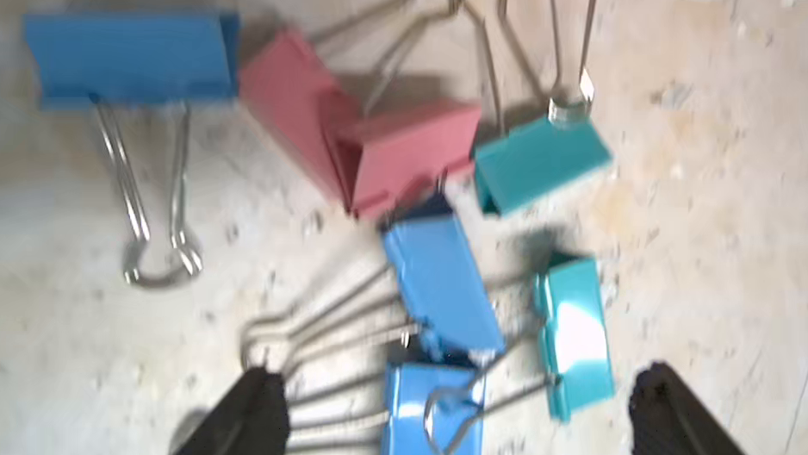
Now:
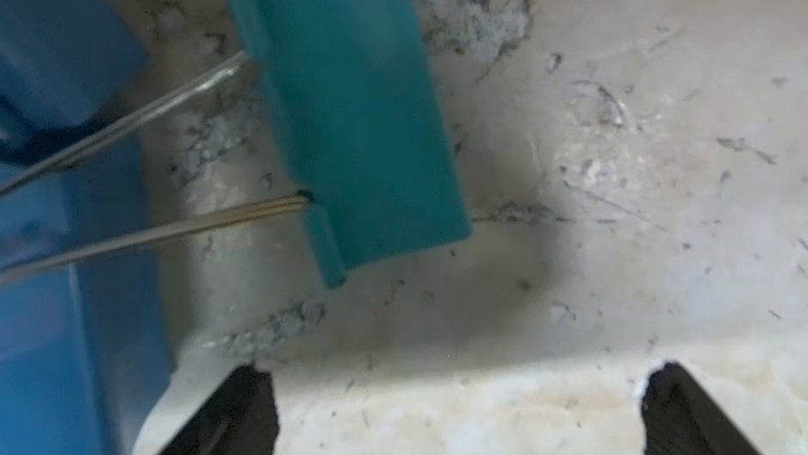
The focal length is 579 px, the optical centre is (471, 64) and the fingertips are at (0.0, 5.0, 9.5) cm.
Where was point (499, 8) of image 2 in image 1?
[606, 283]
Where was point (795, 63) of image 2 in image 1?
[715, 306]
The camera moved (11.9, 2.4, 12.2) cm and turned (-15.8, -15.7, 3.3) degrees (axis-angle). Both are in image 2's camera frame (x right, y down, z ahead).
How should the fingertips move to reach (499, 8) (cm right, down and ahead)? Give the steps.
Match in image 1: (606, 283)
Lens distortion: small
Without the rotation = (606, 283) rotated by (15.8, 15.7, -3.3) degrees = (784, 114)
Shift in x = 784 - 499 = 285 px
Pixels from centre = 784 - 471 = 313 px
Depth = (focal length × move right - pixels from centre × move ahead) / shift = (579 × 11.9 - 313 × 12.2) / 285 = (6890.1 - 3818.6) / 285 = 3071.5 / 285 = 10.8 cm
Right of the camera = (x - centre x) × depth / focal length = (499 - 471) × 10.8 / 579 = 0.5 cm
Down from the camera = (y - centre y) × depth / focal length = (8 - 64) × 10.8 / 579 = -1.0 cm
From the fingertips = (right, down, depth) - fingertips = (0.5, -1.0, 10.8) - (0.0, 5.0, 9.5) = (0.5, -6.0, 1.3) cm
Would the fingertips close on that exact spot? no
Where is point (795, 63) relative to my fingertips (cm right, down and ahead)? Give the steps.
Match in image 1: (715, 306)
Lens distortion: small, but non-square pixels can throw off triangulation
Estimated depth ≈ 11.4 cm
Right of the camera = (x - centre x) × depth / focal length = (795 - 471) × 11.4 / 579 = 6.4 cm
Down from the camera = (y - centre y) × depth / focal length = (63 - 64) × 11.4 / 579 = 0.0 cm
From the fingertips = (right, down, depth) - fingertips = (6.4, 0.0, 11.4) - (0.0, 5.0, 9.5) = (6.4, -5.0, 1.9) cm
Would the fingertips close on that exact spot? no
